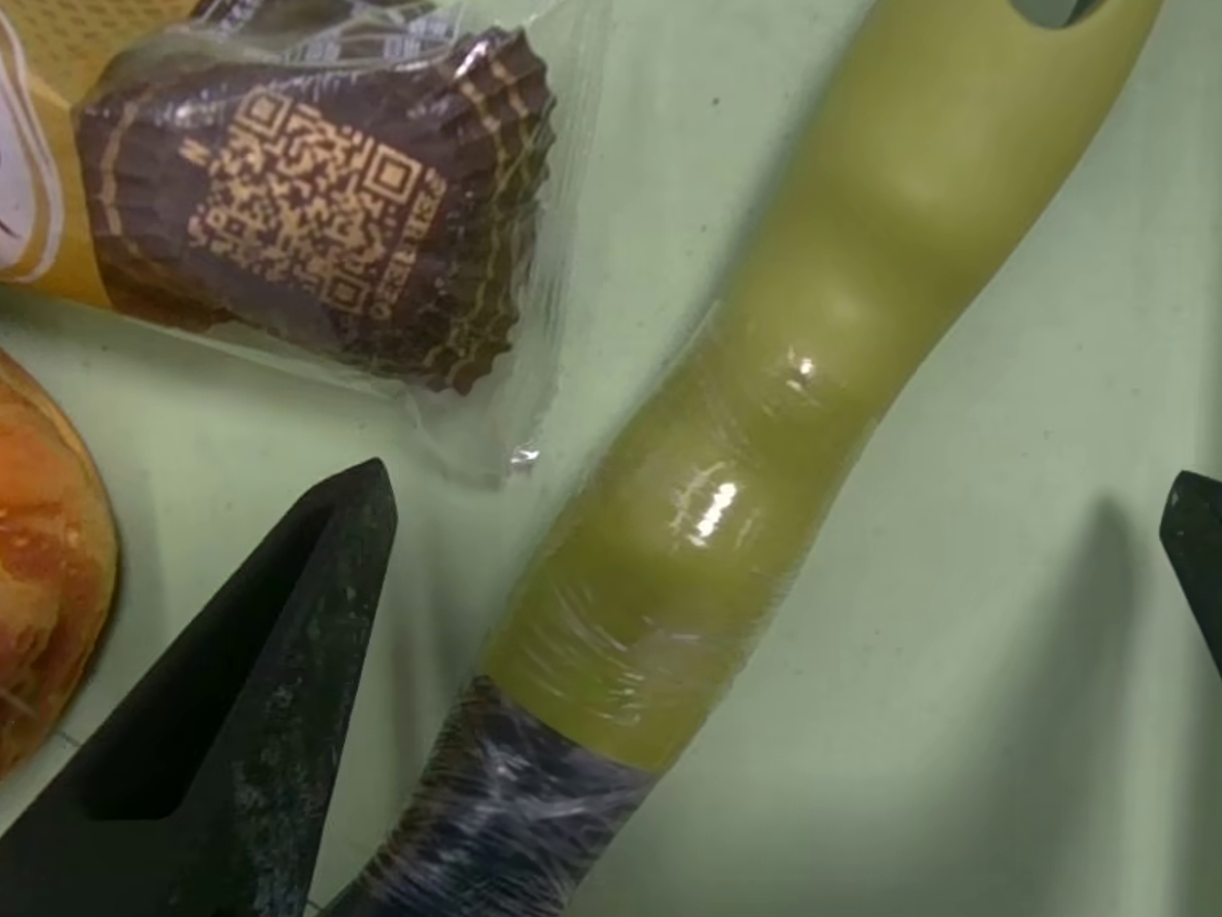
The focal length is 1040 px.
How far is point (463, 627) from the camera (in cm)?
13.9
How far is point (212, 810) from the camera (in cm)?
7.3
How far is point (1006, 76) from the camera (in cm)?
10.2
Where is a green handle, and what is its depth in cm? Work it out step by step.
Position in the image: (969, 100)
Edges: (567, 736), (1018, 14)
Size in the image = √((1018 - 567)² + (736 - 14)²) = 851 px
Actual size ≈ 8.8 cm
Distance = focal length × actual size / size in the image = 1040 × 8.8 / 851 = 10.8 cm
